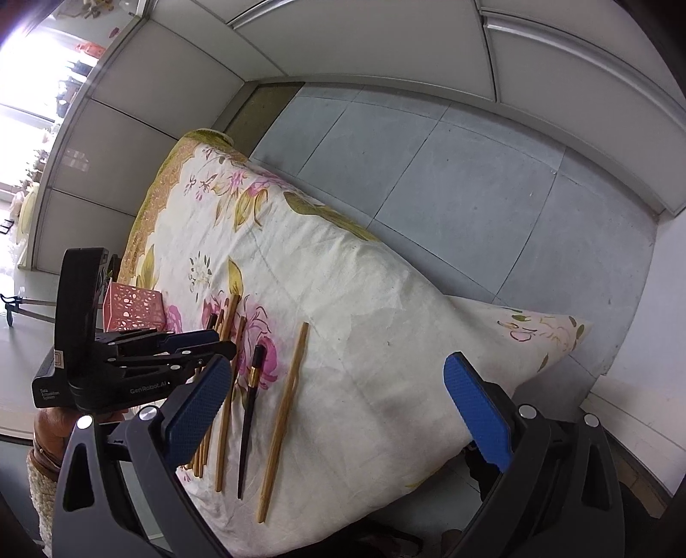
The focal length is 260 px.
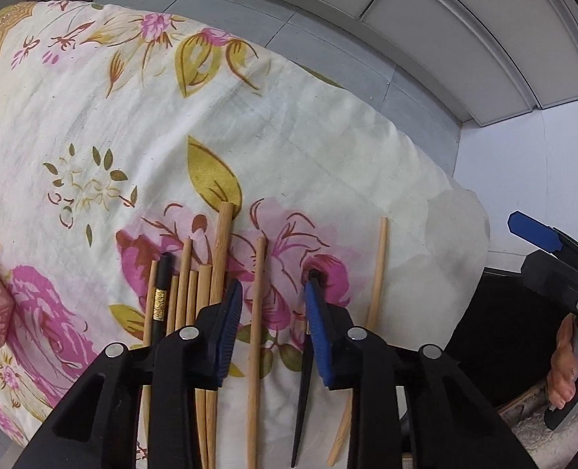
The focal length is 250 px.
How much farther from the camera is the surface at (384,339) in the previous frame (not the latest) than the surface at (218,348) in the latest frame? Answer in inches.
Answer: 3.7 inches
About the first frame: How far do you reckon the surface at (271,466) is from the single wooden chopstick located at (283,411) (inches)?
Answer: 2.5 inches
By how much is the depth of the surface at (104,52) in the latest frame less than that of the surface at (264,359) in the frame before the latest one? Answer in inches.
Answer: 4.6 inches
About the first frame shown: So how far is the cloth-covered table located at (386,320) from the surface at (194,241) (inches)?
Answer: 12.2 inches
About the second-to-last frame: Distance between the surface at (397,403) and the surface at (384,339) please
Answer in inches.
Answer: 1.7 inches
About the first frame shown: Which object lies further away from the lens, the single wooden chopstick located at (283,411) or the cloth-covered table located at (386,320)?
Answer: The single wooden chopstick
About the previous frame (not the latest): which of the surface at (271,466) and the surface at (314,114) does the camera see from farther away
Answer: The surface at (314,114)
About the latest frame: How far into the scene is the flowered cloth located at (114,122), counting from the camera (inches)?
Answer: 4.7 inches
